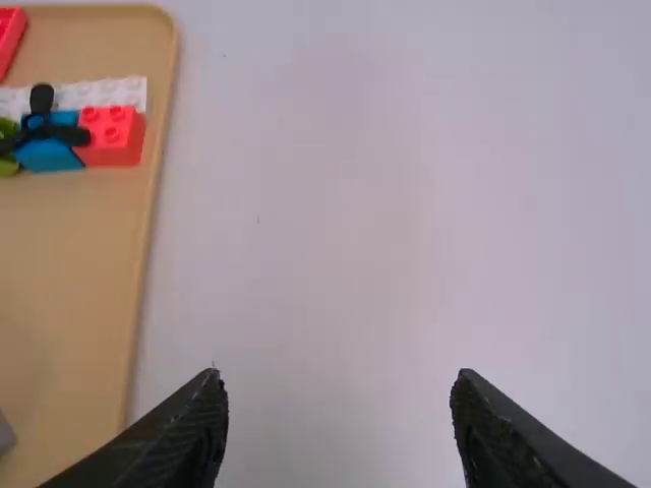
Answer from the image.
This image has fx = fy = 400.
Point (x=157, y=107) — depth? 269 millimeters
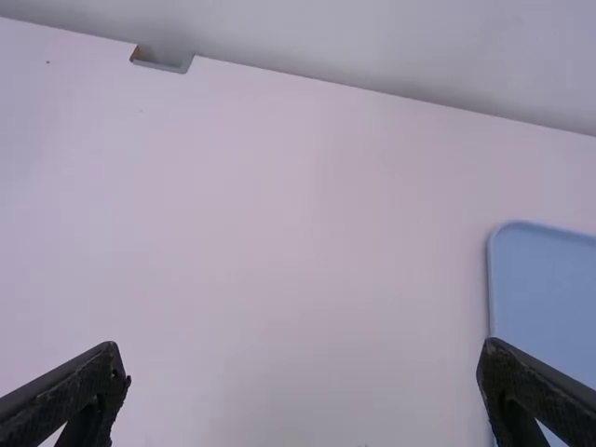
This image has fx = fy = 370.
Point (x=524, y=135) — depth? 403 millimeters
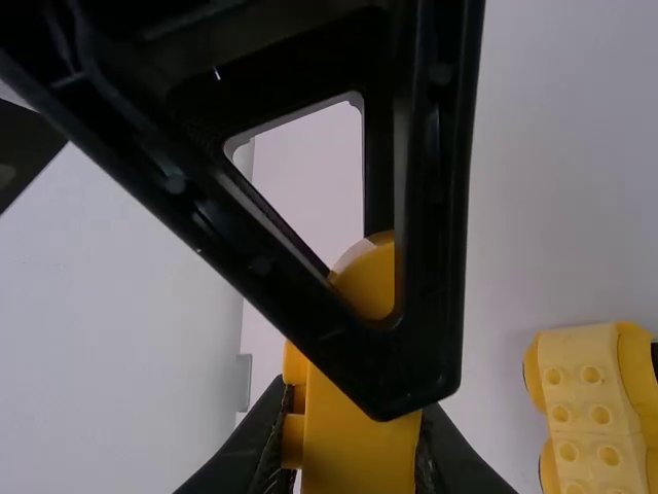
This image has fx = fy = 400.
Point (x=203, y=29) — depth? 46 millimeters
